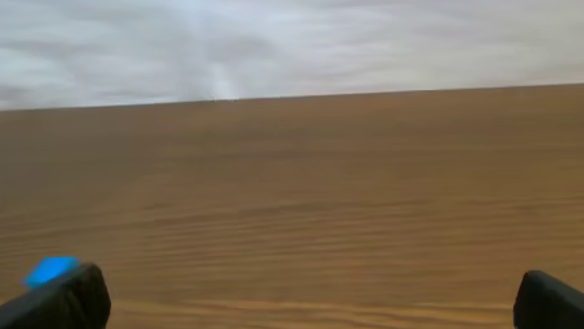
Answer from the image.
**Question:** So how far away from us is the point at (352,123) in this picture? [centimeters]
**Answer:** Estimated at 55.0 centimeters.

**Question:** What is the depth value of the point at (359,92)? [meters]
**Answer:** Its depth is about 0.626 meters.

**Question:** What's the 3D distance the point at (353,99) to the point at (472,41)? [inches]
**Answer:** 7.0 inches or so.

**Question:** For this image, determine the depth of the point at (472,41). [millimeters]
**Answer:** About 562 millimeters.

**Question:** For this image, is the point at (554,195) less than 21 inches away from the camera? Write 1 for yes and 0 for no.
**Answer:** 1

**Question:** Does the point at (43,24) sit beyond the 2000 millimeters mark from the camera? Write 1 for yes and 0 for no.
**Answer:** 0

